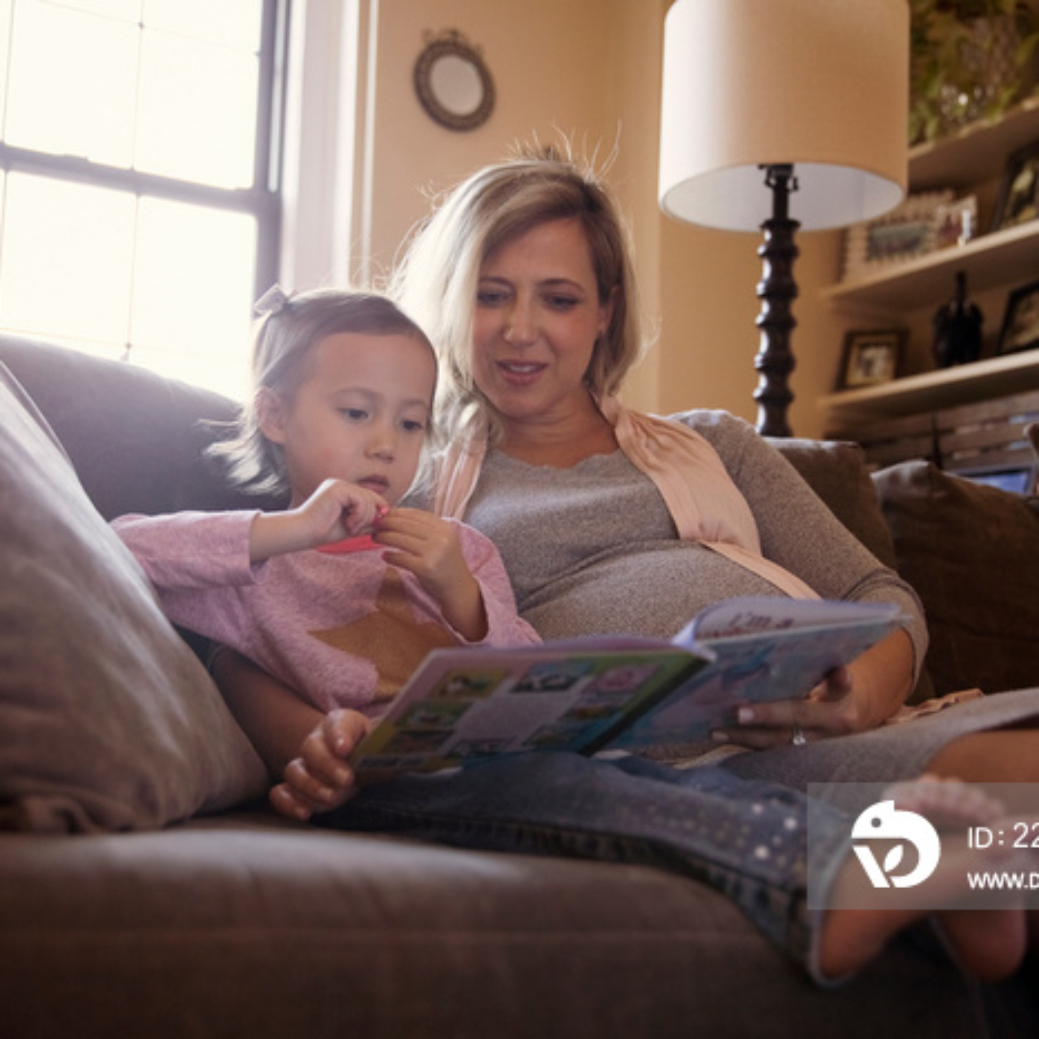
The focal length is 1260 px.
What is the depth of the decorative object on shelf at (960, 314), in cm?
366.4
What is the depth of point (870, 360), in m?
4.035
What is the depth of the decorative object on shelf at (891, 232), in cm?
391.0
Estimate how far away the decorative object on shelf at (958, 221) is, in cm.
376.4
